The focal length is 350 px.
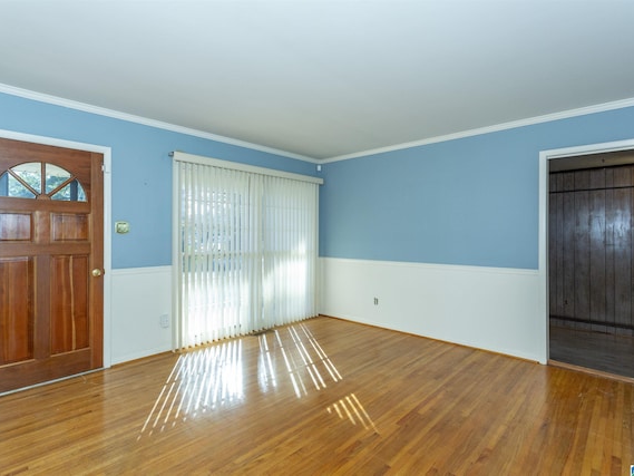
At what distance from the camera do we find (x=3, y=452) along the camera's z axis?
2178 mm

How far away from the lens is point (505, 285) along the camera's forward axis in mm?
4235

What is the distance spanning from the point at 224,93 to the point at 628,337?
6131 millimetres

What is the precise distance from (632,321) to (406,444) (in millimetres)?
4709

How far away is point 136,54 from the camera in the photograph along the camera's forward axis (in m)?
2.52

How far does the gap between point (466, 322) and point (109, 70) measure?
15.3 ft

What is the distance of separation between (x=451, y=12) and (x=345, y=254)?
161 inches

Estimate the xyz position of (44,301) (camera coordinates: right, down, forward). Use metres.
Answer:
(-2.57, 0.60, 3.19)

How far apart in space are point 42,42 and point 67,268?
199 centimetres

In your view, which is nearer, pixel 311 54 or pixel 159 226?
pixel 311 54

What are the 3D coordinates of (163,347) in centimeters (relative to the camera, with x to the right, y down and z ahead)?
(-182, 129, 406)

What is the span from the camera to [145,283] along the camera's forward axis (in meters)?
3.89

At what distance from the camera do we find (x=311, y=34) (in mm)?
2300

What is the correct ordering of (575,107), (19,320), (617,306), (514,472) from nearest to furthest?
1. (514,472)
2. (19,320)
3. (575,107)
4. (617,306)

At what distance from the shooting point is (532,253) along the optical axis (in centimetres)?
406

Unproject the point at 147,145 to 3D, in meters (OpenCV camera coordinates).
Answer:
(-1.95, -1.06, 3.94)

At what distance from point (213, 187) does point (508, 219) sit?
363 centimetres

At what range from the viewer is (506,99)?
3499 millimetres

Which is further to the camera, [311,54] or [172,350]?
[172,350]

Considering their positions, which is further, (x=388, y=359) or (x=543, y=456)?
(x=388, y=359)

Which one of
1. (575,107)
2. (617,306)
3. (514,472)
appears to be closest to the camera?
(514,472)

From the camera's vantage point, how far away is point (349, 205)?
5.80m

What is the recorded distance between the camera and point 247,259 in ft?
16.1
